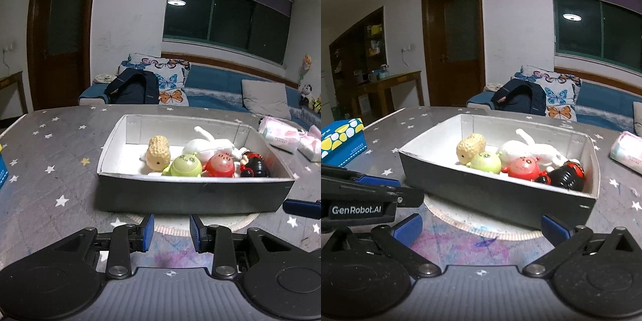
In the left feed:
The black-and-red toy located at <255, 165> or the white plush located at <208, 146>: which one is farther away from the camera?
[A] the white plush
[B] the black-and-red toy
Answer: [A] the white plush
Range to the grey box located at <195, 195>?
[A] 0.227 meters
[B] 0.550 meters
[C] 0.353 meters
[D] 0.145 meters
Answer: [A] 0.227 meters
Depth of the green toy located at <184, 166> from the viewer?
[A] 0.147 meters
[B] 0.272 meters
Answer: [B] 0.272 meters
